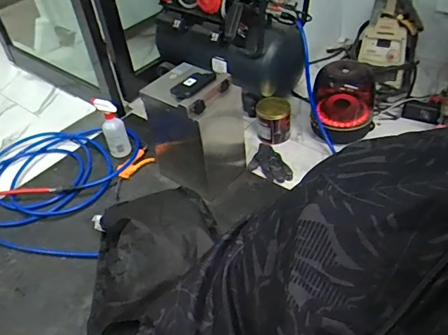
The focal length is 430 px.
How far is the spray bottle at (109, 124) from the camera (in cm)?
147.9
